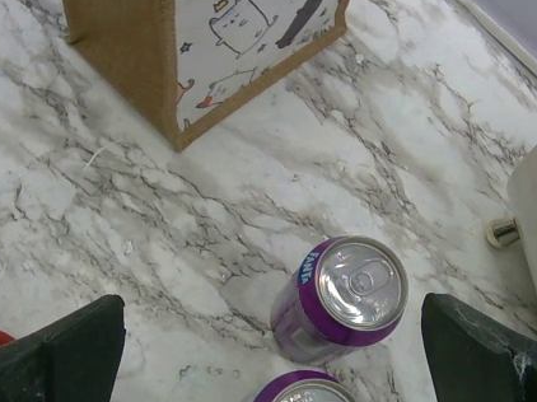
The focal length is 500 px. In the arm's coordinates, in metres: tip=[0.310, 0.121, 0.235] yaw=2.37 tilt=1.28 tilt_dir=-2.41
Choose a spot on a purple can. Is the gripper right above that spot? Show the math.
Purple can: pixel (342, 302)
Where the gripper would land: (211, 387)
Gap right in the image ≈ 0.059 m
Gap up in the image ≈ 0.032 m
Image right, in the arm's axes = (cos(yaw), sin(yaw)) = (cos(2.37), sin(2.37)) = (-0.717, 0.697)
Image up, in the arm's axes = (-sin(yaw), cos(yaw)) = (-0.697, -0.717)
Move = gap right * image right + gap up * image up = 0.059 * (-0.717, 0.697) + 0.032 * (-0.697, -0.717) = (-0.065, 0.018) m
Target = tip + move = (0.310, 0.121) + (-0.065, 0.018) = (0.245, 0.139) m
Length of the move = sqrt((-0.065)^2 + 0.018^2) = 0.067 m
Lined up (within 0.02 m)? 0.067 >= 0.02, so no
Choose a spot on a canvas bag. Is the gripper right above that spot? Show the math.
Canvas bag: pixel (194, 22)
Where the gripper would land: (211, 387)
Gap right in the image ≈ -0.032 m
Gap up in the image ≈ 0.202 m
Image right, in the arm's axes = (cos(yaw), sin(yaw)) = (cos(2.37), sin(2.37)) = (-0.717, 0.697)
Image up, in the arm's axes = (-sin(yaw), cos(yaw)) = (-0.697, -0.717)
Move = gap right * image right + gap up * image up = -0.032 * (-0.717, 0.697) + 0.202 * (-0.697, -0.717) = (-0.118, -0.167) m
Target = tip + move = (0.310, 0.121) + (-0.118, -0.167) = (0.192, -0.046) m
Length of the move = sqrt((-0.118)^2 + (-0.167)^2) = 0.204 m
Lined up (within 0.02 m)? 0.204 >= 0.02, so no
